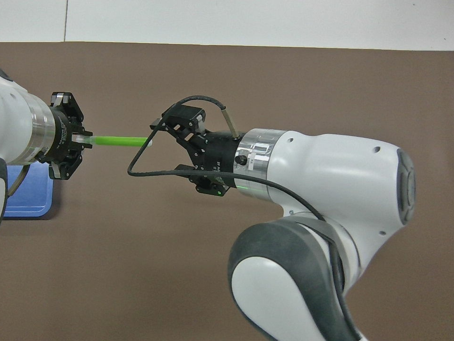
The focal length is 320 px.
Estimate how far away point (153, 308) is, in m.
0.825
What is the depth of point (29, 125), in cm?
34.3
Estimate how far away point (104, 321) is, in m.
0.822
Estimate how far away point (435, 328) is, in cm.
82.6
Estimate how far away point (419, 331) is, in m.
0.824
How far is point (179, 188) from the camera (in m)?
0.878
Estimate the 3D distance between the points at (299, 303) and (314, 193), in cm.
11.3
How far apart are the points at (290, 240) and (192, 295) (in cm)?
62.1
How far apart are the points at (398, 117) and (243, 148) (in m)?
0.737
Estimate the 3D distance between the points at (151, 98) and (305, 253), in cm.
73.6
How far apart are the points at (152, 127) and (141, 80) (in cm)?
47.1
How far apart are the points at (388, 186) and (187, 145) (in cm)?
25.7
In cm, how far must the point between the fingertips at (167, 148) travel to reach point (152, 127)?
5.1
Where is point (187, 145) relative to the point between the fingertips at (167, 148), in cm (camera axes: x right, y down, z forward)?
3.6, 0.1, -7.5
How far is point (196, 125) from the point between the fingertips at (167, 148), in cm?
11.3
